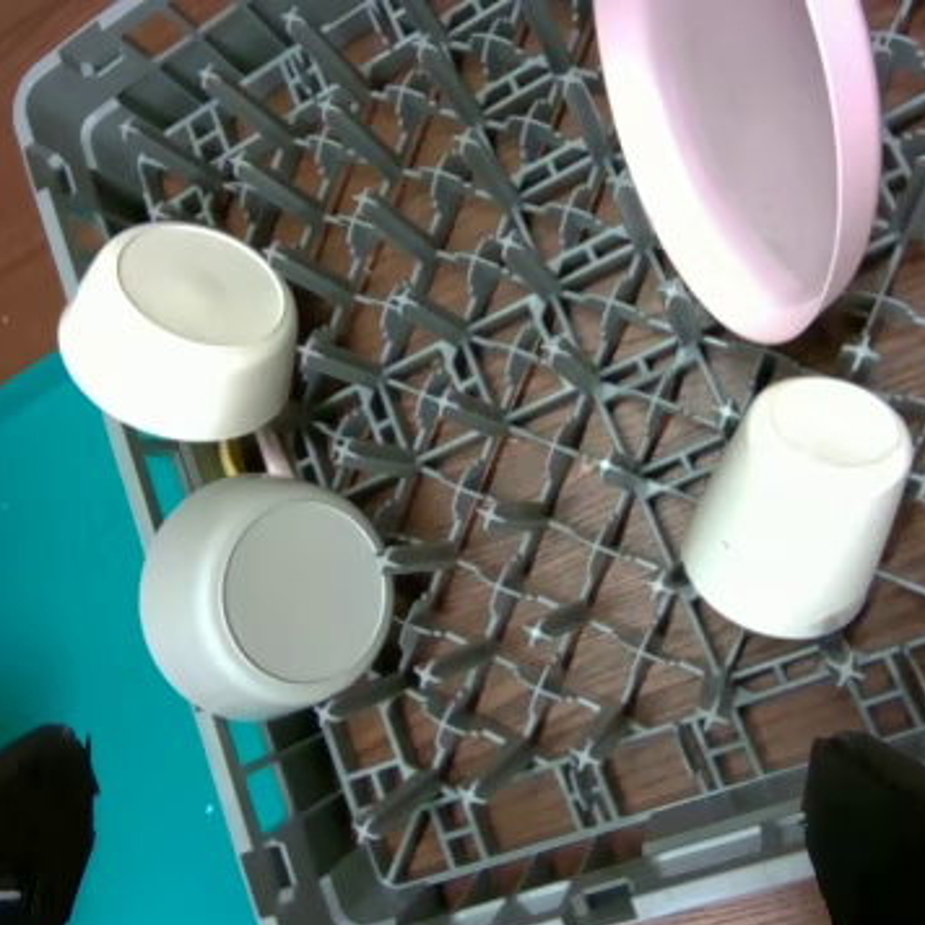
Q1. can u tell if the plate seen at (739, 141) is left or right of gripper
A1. right

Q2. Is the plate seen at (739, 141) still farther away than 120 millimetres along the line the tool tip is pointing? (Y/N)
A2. Y

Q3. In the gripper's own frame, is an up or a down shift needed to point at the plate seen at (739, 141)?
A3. up

